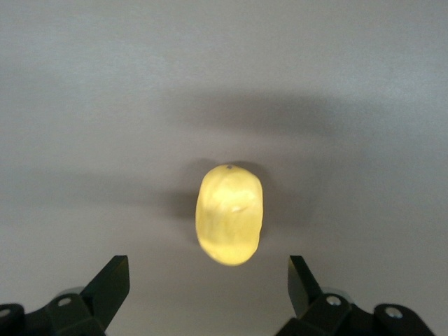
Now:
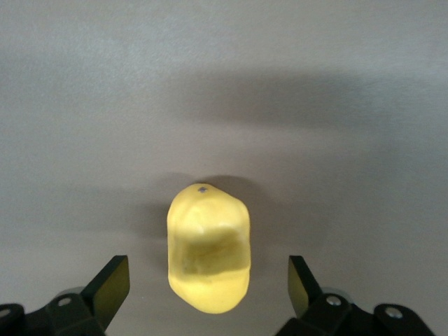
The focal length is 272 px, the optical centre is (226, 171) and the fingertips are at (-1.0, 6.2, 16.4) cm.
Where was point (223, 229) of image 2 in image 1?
[248, 195]
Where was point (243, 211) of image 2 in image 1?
[259, 184]
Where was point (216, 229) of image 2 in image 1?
[243, 195]
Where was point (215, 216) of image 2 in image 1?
[241, 185]
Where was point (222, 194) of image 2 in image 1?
[245, 170]
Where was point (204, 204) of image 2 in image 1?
[233, 176]
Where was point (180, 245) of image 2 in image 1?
[215, 209]
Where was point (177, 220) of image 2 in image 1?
[211, 188]
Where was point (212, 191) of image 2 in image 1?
[237, 168]
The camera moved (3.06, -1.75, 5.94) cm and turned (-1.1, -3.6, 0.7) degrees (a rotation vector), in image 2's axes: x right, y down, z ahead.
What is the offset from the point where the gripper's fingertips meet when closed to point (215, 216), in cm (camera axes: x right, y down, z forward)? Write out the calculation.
Match in image 1: (241, 185)
Lens distortion: small
Without the rotation = (241, 185) rotated by (1.1, 3.6, -0.7) degrees = (258, 180)
Parallax in x = 258 - 215 = 43 px
Pixels from centre = 258 - 226 = 32 px
Depth = (focal length * move right - pixels from centre * move ahead) / parallax = (272 * 3.06 - 32 * 5.94) / 43 = (832.32 - 190.08) / 43 = 642.24 / 43 = 14.9 cm
Right of the camera = (x - centre x) * depth / focal length = (215 - 226) * 14.9 / 272 = -0.6 cm
Down from the camera = (y - centre y) * depth / focal length = (216 - 171) * 14.9 / 272 = 2.5 cm
Offset = (right, down, depth) - fingertips = (-0.6, 2.5, 14.9) - (-1.0, 6.2, 16.4) = (0.4, -3.7, -1.5) cm
Between the fingers? no
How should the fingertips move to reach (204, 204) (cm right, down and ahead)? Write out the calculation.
Match in image 1: (233, 176)
Lens distortion: small
Without the rotation = (233, 176) rotated by (1.1, 3.6, -0.7) degrees = (250, 171)
Parallax in x = 250 - 204 = 46 px
Pixels from centre = 250 - 226 = 24 px
Depth = (focal length * move right - pixels from centre * move ahead) / parallax = (272 * 3.06 - 24 * 5.94) / 46 = (832.32 - 142.56) / 46 = 689.76 / 46 = 15.0 cm
Right of the camera = (x - centre x) * depth / focal length = (204 - 226) * 15.0 / 272 = -1.2 cm
Down from the camera = (y - centre y) * depth / focal length = (204 - 171) * 15.0 / 272 = 1.8 cm
Offset = (right, down, depth) - fingertips = (-1.2, 1.8, 15.0) - (-1.0, 6.2, 16.4) = (-0.2, -4.4, -1.4) cm
Between the fingers? no
